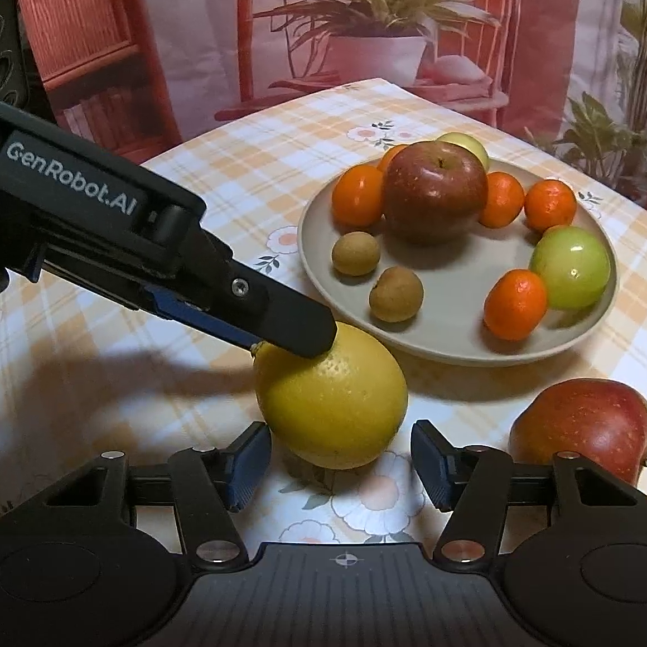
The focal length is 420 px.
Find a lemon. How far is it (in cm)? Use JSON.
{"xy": [337, 409], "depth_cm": 12.3}
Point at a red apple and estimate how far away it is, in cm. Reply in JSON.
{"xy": [436, 184], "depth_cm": 21.4}
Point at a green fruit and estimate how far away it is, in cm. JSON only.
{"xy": [572, 262], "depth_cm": 19.0}
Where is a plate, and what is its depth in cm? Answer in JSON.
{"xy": [458, 273], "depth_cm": 24.0}
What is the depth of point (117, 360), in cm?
22.1
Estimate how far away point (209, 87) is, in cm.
52.8
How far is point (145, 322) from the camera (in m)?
0.239
